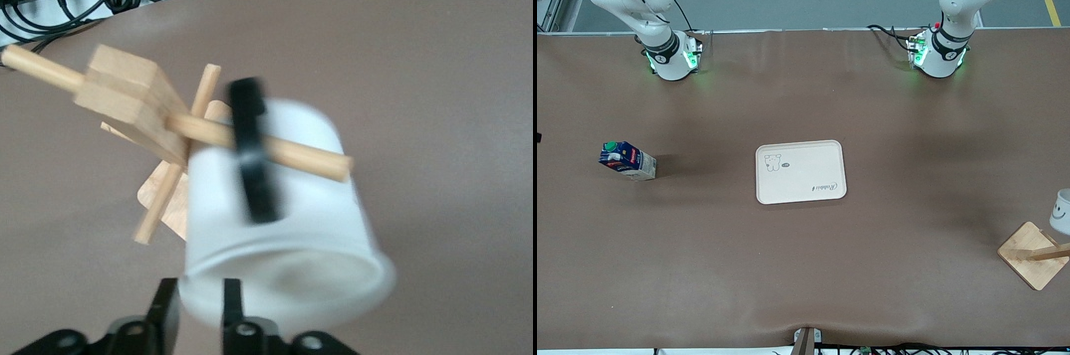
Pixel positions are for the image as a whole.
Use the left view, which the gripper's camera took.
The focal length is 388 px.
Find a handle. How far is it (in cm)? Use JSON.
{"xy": [252, 149], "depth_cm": 14.5}
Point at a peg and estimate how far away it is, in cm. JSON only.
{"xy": [300, 156], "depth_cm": 14.0}
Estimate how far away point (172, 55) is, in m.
0.504
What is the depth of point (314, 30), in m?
0.487
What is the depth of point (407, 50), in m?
0.468
